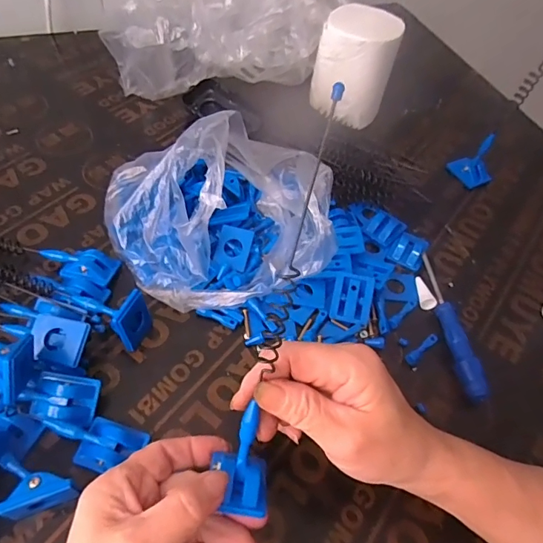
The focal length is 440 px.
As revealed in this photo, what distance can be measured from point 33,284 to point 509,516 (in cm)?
37.7

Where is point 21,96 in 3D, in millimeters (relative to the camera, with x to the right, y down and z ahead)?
(-315, -221, 552)

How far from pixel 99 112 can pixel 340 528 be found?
1.698 feet

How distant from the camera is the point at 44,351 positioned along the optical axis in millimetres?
333

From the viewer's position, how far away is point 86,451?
304 mm

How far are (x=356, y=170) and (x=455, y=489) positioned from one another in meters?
0.34

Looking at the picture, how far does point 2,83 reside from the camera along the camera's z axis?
0.56m

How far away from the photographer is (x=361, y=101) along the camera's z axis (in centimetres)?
55.5

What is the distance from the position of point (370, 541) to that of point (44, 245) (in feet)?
1.21

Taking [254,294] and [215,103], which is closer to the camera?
[254,294]

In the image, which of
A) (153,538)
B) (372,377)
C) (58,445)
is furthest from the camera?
(58,445)

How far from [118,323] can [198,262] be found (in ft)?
0.29

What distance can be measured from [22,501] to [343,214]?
1.186 feet

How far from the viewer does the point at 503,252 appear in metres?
0.48

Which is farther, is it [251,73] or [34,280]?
[251,73]

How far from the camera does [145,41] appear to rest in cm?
46.2

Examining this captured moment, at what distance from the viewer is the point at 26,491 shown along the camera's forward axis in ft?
0.88

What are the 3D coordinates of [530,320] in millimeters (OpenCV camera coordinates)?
(244, 47, 425)

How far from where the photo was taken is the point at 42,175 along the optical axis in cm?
47.2

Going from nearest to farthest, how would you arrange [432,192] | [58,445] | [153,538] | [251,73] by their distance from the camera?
[153,538]
[58,445]
[432,192]
[251,73]

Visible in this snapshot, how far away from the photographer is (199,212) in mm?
344

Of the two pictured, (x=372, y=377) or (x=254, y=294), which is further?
(x=254, y=294)

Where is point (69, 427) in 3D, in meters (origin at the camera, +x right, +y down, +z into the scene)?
(-0.140, 0.108, 0.303)
